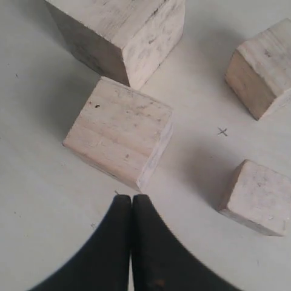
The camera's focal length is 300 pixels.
Looking at this photo, what's the depth of the surface at (167, 25) in cm? Reply in plain English.

From the viewpoint of this photo, the surface at (167, 25) is 24.6 centimetres away.

Which is closest to the camera between the surface at (145, 241) and the largest cube located at (119, 31)? Reply in plain English.

Comparing the surface at (145, 241) with the largest cube located at (119, 31), the nearer to the camera is the surface at (145, 241).

What's the depth of the second-largest cube located at (119, 134) in this frame in cm? Reply in plain English.

The second-largest cube located at (119, 134) sits 20.9 centimetres from the camera.

What distance is there between the second-largest cube located at (119, 134) and the smallest cube located at (261, 196) in cm? Reply in plain English.

In the real scene, the second-largest cube located at (119, 134) and the smallest cube located at (261, 196) are separated by 10.7 centimetres, point to point.

Determine whether the surface at (243, 118) or the smallest cube located at (261, 196) is closer to the camera. Reply in plain English.

Between the surface at (243, 118) and the smallest cube located at (261, 196), the one that comes first in depth is the smallest cube located at (261, 196).

Guess how far the surface at (96, 268) is from the lens. In cm, please. Reply in plain English.

The surface at (96, 268) lies at roughly 7.0 centimetres from the camera.

How much more depth does the surface at (59, 60) have than the surface at (276, 266) in cm? Reply in plain English.

Behind the surface at (276, 266), at a greater camera distance, sits the surface at (59, 60), by 6.5 centimetres.

Camera-to-surface at (123, 41) range in cm? Reply in plain English.

Along the camera's viewing axis, the surface at (123, 41) is 20.9 centimetres out.

